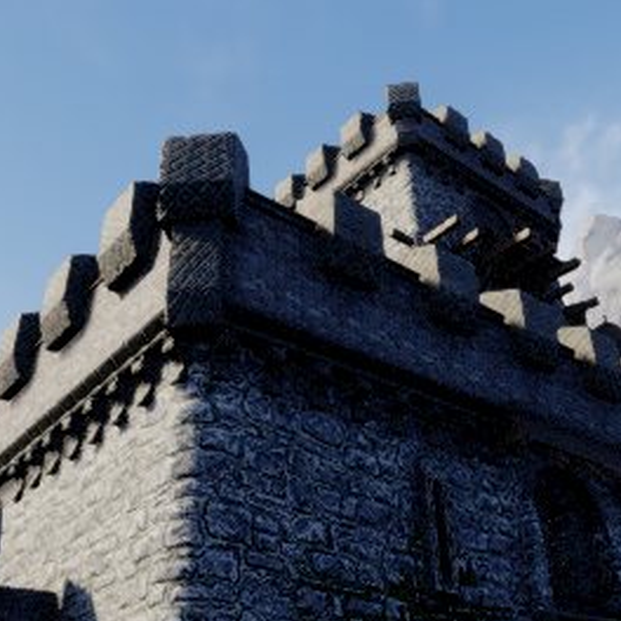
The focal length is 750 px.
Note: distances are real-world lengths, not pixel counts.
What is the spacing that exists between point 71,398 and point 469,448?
8288 millimetres

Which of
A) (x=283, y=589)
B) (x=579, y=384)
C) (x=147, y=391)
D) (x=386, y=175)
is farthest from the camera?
(x=386, y=175)

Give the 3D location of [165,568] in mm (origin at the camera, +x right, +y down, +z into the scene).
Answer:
(-2081, 3758, 11025)

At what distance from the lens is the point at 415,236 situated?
95.8 ft

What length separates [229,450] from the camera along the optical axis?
12065 mm

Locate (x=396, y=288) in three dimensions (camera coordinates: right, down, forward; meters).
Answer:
(1.88, -0.47, 16.16)

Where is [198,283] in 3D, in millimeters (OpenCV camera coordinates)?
(-1833, -435, 12723)

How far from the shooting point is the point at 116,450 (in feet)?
45.3

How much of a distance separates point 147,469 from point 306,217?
5.90 m

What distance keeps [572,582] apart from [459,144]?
69.0 feet

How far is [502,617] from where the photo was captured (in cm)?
1424

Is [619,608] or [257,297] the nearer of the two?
[257,297]

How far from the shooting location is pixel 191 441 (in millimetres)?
11938

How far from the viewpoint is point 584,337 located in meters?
20.1

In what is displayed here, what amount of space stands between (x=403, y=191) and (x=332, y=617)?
70.5 feet

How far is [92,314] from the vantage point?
53.3 ft

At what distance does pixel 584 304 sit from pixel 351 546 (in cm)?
2383

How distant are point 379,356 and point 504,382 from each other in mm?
4024

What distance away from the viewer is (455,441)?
1575 centimetres

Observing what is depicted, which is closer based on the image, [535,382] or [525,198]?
[535,382]

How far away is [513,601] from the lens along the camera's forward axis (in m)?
14.7

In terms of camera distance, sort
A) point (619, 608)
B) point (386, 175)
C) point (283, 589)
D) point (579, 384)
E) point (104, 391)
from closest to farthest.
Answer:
point (283, 589)
point (104, 391)
point (619, 608)
point (579, 384)
point (386, 175)
